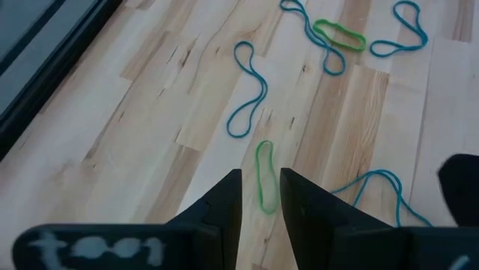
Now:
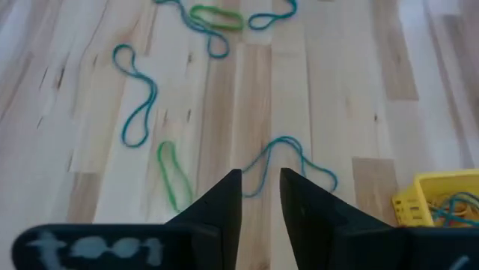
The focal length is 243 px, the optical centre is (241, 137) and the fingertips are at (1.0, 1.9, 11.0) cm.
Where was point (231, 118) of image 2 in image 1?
[333, 136]
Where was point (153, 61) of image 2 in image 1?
[268, 63]
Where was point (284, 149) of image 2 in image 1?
[381, 183]
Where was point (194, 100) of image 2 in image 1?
[300, 109]
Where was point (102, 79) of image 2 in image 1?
[220, 68]
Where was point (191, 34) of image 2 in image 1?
[310, 45]
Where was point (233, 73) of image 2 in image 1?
[344, 93]
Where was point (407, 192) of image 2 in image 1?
out of view
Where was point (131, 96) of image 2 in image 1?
[242, 90]
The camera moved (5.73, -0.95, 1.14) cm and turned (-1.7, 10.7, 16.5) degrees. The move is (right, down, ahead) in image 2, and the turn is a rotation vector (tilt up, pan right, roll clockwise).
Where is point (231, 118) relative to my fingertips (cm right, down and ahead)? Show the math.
In image 1: (333, 136)
Lens distortion: small
Without the rotation = (333, 136) rotated by (1.7, -10.7, -16.5) degrees = (280, 111)
Parallax in x = 280 - 231 = 49 px
Pixels from centre = 280 - 241 = 39 px
Depth = (focal length * move right - pixels from centre * move ahead) / parallax = (243 * 5.73 - 39 * 1.14) / 49 = (1392.39 - 44.46) / 49 = 1347.93 / 49 = 27.5 cm
Right of the camera = (x - centre x) * depth / focal length = (231 - 241) * 27.5 / 243 = -1.1 cm
Down from the camera = (y - centre y) * depth / focal length = (118 - 137) * 27.5 / 243 = -2.2 cm
Offset = (right, down, depth) - fingertips = (-1.1, -2.2, 27.5) - (1.0, 1.9, 11.0) = (-2.1, -4.1, 16.5) cm
Between the fingers? no
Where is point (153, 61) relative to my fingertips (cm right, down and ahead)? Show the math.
In image 1: (268, 63)
Lens distortion: small
Without the rotation = (268, 63) rotated by (1.7, -10.7, -16.5) degrees = (200, 57)
Parallax in x = 200 - 153 = 47 px
Pixels from centre = 200 - 241 = -41 px
Depth = (focal length * move right - pixels from centre * move ahead) / parallax = (243 * 5.73 - (-41) * 1.14) / 47 = (1392.39 - (-46.74)) / 47 = 1439.13 / 47 = 30.6 cm
Right of the camera = (x - centre x) * depth / focal length = (153 - 241) * 30.6 / 243 = -11.1 cm
Down from the camera = (y - centre y) * depth / focal length = (61 - 137) * 30.6 / 243 = -9.6 cm
Offset = (right, down, depth) - fingertips = (-11.1, -9.6, 30.6) - (1.0, 1.9, 11.0) = (-12.1, -11.5, 19.6) cm
Between the fingers? no
